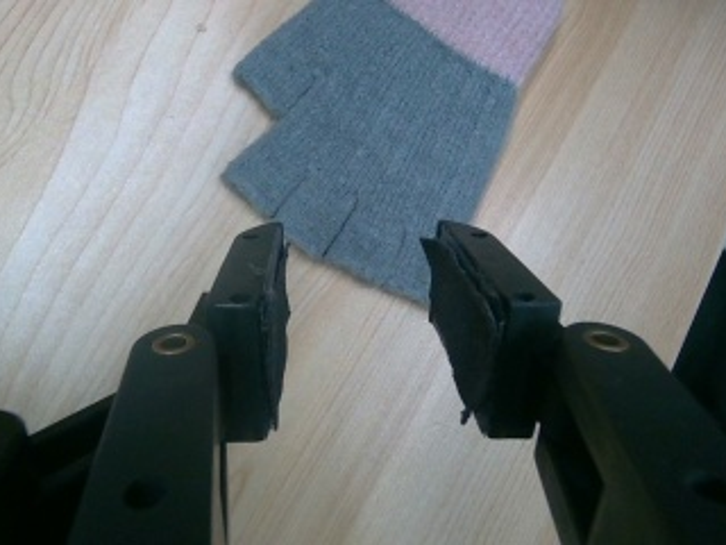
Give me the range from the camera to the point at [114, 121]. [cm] 18.2 centimetres
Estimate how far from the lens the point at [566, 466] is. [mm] 75 millimetres
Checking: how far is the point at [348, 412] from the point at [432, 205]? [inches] 3.3 inches
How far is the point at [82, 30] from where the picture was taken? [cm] 18.6 centimetres
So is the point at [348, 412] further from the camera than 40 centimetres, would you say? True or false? false
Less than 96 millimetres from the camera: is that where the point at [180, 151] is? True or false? false
